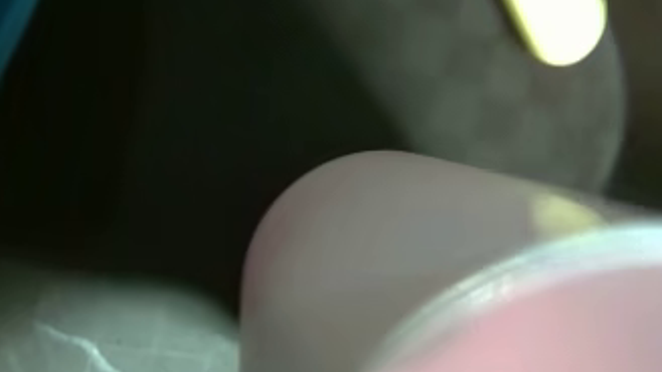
Prompt: the depth at the surface at column 157, row 354?
Response: 13.8 centimeters, roughly.

Prompt: Work out which of the surface at column 174, row 119 and the surface at column 483, row 75 is closer to the camera.
Response: The surface at column 174, row 119 is the nearer one.

Prompt: What is the direct line distance between the surface at column 174, row 119 and the surface at column 157, row 354?
Response: Somewhere around 5.1 centimeters.

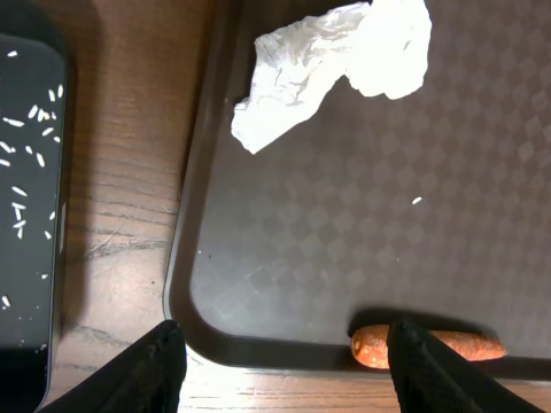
Prompt: the depth at the surface at column 538, row 150?
Response: 25.7 centimeters, roughly.

Prompt: What is the direct line distance between the surface at column 398, row 182 and the surface at column 149, row 350?
Response: Somewhere around 19.6 centimeters.

